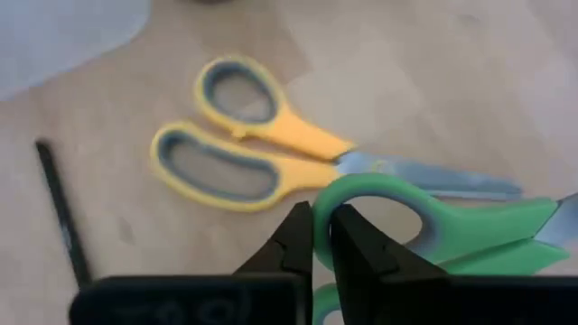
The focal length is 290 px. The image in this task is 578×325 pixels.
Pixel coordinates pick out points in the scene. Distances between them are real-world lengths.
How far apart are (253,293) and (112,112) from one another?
6.63 inches

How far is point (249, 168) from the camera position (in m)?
0.17

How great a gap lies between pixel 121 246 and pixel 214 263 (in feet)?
0.17

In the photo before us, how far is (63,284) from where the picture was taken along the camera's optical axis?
0.493 ft

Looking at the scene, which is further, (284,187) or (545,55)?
(545,55)

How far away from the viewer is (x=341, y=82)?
181 mm

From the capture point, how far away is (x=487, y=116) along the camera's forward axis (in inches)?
7.40

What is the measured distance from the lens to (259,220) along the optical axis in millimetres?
165

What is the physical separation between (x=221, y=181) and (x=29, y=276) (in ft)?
0.36

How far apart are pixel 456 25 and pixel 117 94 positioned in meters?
0.22

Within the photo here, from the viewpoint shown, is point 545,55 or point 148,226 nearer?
point 148,226

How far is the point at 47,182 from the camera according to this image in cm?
15.6

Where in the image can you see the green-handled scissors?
(470, 236)

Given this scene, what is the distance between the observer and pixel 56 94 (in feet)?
0.54

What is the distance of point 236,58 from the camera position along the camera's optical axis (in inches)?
6.92

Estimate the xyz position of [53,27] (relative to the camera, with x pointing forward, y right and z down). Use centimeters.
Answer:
(16.9, -13.9, -8.0)

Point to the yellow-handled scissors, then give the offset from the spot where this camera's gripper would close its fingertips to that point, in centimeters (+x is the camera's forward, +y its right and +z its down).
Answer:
(302, 135), offset (6.1, -0.4, -3.5)

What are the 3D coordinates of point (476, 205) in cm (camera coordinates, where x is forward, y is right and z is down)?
(17.8, 11.3, 2.5)

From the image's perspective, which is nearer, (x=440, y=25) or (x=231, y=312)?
(x=231, y=312)
